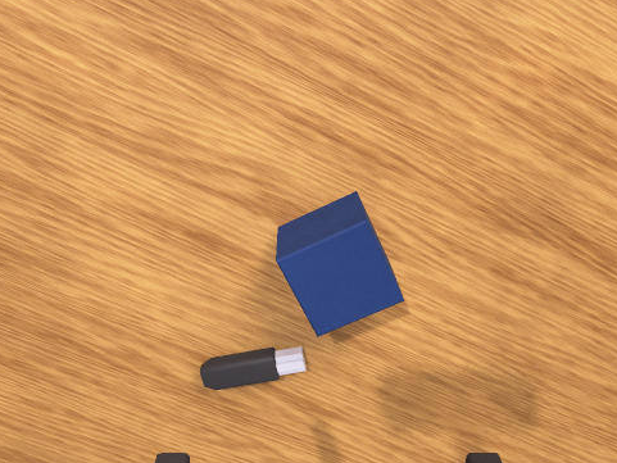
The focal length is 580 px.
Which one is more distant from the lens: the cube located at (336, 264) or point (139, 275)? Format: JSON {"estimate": "point (139, 275)"}
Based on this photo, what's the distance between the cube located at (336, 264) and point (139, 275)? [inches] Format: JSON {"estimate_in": 4.4}
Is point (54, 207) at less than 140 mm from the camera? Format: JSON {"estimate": false}
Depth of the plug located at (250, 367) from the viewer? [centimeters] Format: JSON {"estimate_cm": 30.6}
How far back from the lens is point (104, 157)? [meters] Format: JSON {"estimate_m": 0.276}
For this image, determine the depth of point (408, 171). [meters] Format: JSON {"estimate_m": 0.282}
